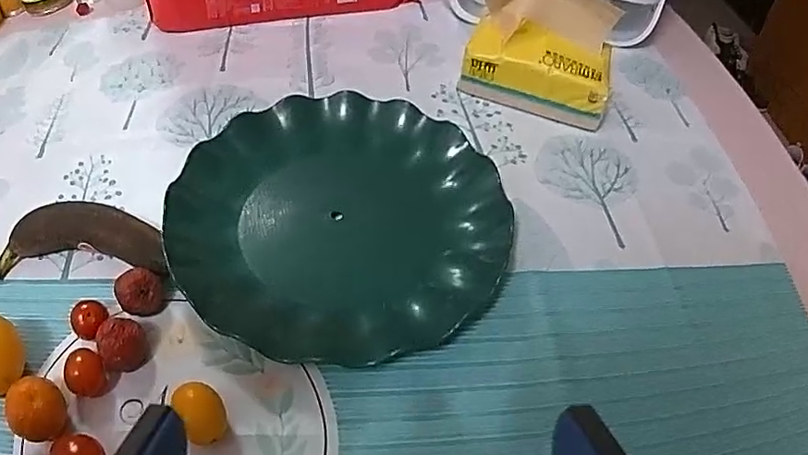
Operator: Based on this photo, what's the distance between the orange seen at x=194, y=400 and the green plate seen at x=344, y=229 (centimeters)? Answer in a sentence.
Robot: The distance from the orange seen at x=194, y=400 to the green plate seen at x=344, y=229 is 16.2 centimeters.
Operator: How wide does the green plate seen at x=344, y=229 measure (centimeters)? Answer in a sentence.
Robot: The true width of the green plate seen at x=344, y=229 is 23.8 centimeters.
Operator: What's the z-distance of the green plate seen at x=344, y=229 from the camera (centimeters)? Answer in a sentence.
Robot: Seen from the camera, the green plate seen at x=344, y=229 lies at a depth of 39.4 centimeters.
Operator: distance from camera to the yellow tissue pack seen at x=539, y=55 (centimeters)? Answer in a sentence.
Robot: The distance from the camera to the yellow tissue pack seen at x=539, y=55 is 45.9 centimeters.
